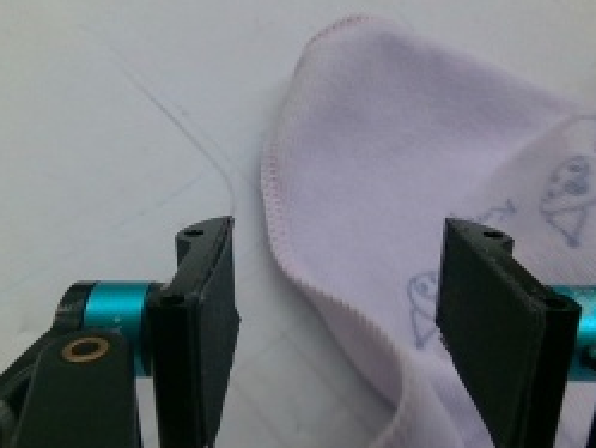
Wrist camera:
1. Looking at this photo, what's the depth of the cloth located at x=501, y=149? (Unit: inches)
Roughly 7.7 in
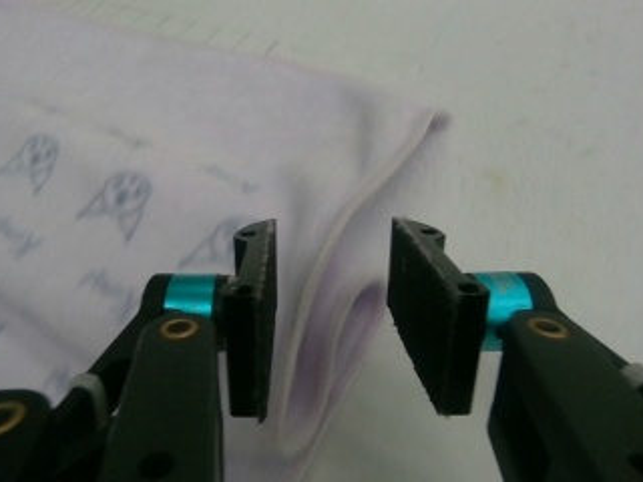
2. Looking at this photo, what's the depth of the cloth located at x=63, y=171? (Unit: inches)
Roughly 6.6 in
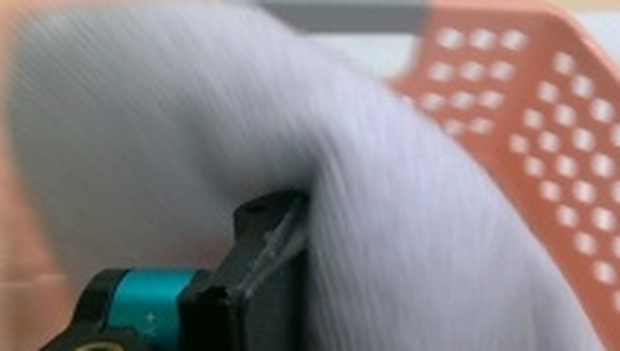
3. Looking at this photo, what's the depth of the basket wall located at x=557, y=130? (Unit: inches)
Roughly 10.3 in
